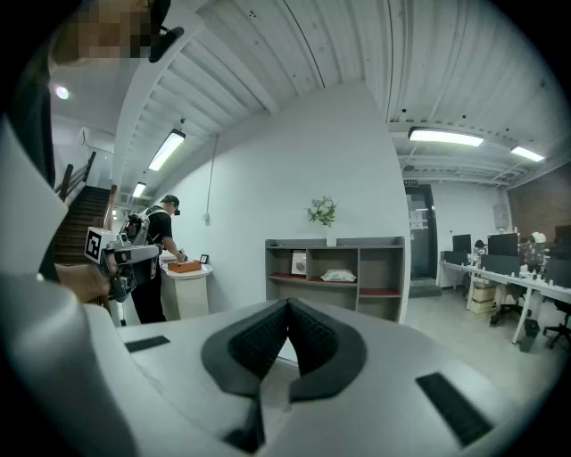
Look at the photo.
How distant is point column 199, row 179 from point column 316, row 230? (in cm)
Close to 189.0 centimeters.
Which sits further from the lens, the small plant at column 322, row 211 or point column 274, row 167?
My answer is point column 274, row 167.
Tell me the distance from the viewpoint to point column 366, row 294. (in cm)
Approximately 67.1 centimeters.
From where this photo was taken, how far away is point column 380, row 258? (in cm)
Roughly 75.3 centimeters.
